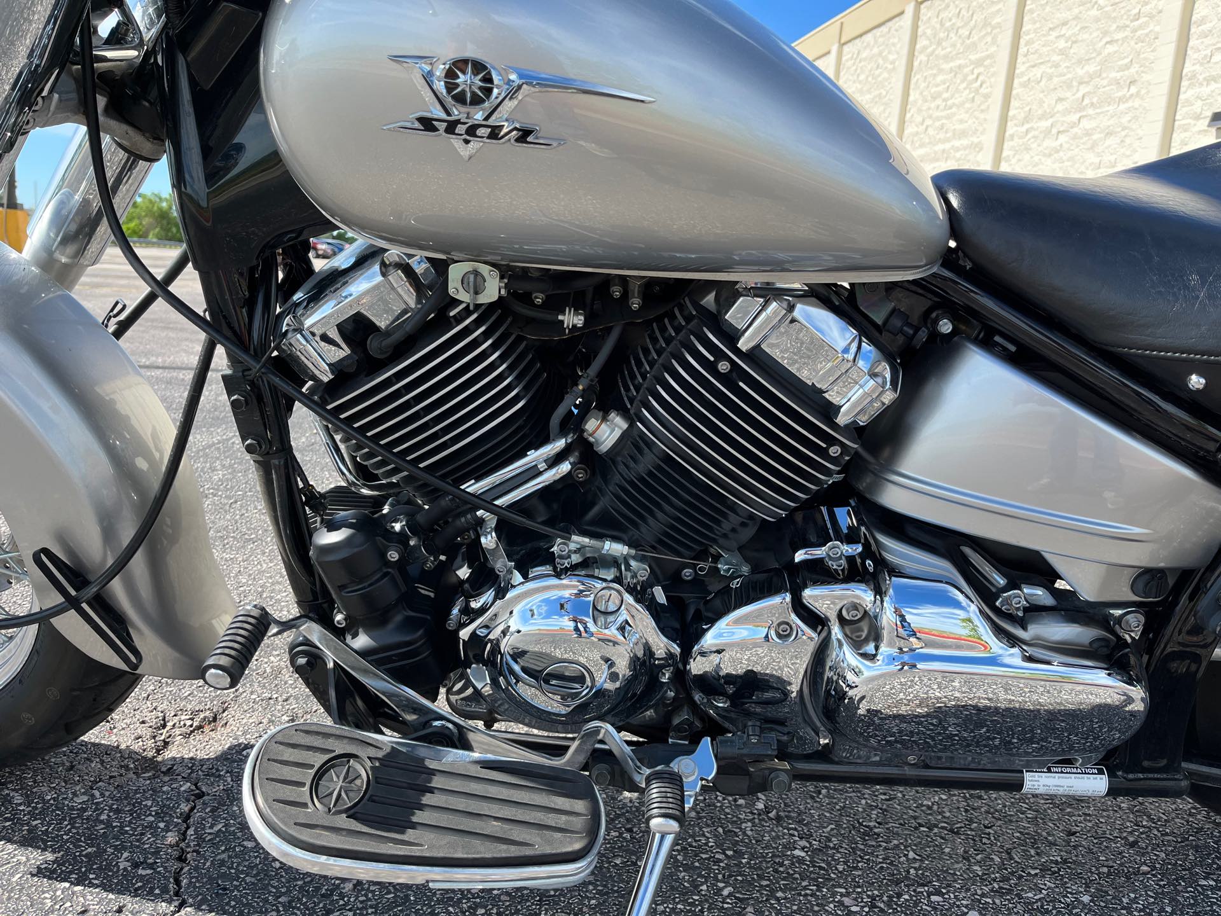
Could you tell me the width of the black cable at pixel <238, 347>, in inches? 0.4
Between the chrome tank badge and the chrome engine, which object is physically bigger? chrome engine
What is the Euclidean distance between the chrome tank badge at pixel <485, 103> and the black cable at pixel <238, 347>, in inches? 12.6
